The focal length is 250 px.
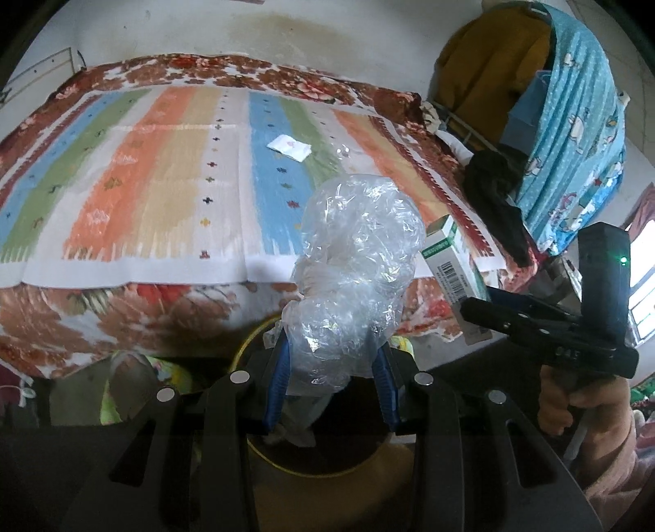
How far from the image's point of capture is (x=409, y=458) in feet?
1.051

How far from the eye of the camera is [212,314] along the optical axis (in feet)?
0.985

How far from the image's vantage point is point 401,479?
0.914 feet

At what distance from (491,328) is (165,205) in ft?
1.404

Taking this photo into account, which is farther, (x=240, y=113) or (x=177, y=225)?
(x=240, y=113)

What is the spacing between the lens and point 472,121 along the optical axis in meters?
1.018

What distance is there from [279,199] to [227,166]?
5.37 inches

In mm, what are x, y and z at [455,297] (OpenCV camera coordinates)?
(95, 20, 174)

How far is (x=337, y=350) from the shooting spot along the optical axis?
0.114m

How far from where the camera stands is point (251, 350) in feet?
1.061

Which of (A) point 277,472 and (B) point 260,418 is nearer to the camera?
(B) point 260,418

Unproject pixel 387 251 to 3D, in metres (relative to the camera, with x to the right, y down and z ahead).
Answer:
(0.028, -0.010, 0.124)

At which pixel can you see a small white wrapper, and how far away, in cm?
[289, 146], 53.2 cm

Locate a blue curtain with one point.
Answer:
(573,123)

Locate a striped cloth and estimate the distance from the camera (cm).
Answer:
(164, 172), 35.6 cm

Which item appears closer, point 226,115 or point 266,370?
point 266,370

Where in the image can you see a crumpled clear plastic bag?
(356,270)

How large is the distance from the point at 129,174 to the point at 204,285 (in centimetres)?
28.8

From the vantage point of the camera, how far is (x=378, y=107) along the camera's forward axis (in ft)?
3.534

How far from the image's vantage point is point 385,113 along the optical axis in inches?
42.19

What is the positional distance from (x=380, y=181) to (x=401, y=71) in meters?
1.514
